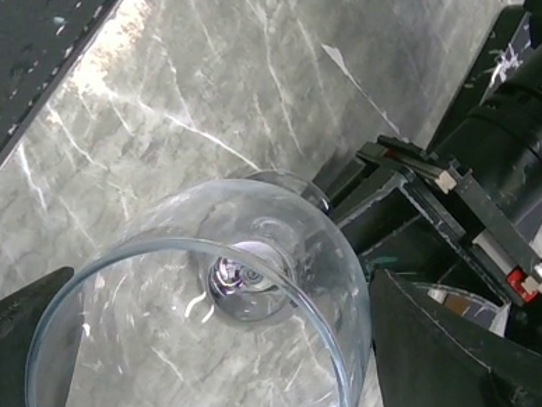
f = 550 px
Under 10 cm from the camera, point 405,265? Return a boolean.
false
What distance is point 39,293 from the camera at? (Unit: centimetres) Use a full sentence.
The distance from the camera to point 39,293 is 11.6 cm.
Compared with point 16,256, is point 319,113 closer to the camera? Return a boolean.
false
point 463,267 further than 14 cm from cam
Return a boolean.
true
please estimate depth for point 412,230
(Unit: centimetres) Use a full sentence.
Along the camera's viewing axis, point 412,230 is 28.0 cm out.
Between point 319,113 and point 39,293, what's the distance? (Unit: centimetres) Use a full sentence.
The estimated distance from point 39,293 to point 319,113 is 23.4 cm.
